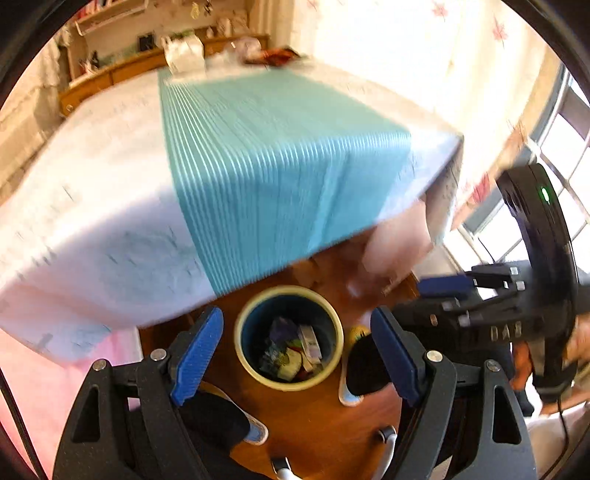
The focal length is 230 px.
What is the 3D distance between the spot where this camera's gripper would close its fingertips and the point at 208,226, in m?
0.080

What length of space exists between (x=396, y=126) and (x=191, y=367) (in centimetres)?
26.6

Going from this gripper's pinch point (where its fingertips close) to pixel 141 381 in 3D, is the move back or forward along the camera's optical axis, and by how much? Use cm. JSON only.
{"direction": "back", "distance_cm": 7.6}

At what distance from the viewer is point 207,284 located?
0.650ft

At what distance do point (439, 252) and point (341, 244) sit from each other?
0.431m

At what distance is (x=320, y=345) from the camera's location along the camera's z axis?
608 millimetres

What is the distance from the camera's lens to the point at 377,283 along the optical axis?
867 mm

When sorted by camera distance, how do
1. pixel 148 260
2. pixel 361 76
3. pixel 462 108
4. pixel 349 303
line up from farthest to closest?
1. pixel 349 303
2. pixel 361 76
3. pixel 462 108
4. pixel 148 260

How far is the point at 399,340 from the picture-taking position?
8.2 centimetres

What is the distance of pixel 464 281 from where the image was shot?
0.540 feet

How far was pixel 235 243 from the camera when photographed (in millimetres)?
178

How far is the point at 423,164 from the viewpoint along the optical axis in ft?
0.822

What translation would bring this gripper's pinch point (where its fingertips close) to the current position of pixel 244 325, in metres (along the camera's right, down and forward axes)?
(-0.113, 0.140, 0.365)

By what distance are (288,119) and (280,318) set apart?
55.7 cm

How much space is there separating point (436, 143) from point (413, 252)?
418 millimetres

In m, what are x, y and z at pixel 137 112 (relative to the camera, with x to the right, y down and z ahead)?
(-0.191, -0.167, 0.190)

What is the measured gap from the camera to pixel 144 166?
12.2 centimetres

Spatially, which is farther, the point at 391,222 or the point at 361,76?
the point at 391,222

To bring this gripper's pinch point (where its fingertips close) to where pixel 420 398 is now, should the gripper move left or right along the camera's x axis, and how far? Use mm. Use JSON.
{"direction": "right", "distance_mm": 43}

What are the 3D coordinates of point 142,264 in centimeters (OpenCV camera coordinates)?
(-10.8, 1.0, 13.5)

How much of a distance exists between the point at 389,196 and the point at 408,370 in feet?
0.789

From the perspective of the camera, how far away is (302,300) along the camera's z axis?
1.822 ft

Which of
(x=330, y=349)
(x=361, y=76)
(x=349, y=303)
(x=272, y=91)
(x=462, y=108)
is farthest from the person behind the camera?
(x=349, y=303)

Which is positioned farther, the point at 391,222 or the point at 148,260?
the point at 391,222

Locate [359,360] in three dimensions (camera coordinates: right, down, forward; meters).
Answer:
(0.179, 0.300, 0.546)

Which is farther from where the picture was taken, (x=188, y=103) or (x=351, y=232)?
(x=351, y=232)

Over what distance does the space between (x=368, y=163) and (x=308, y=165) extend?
7.1 cm
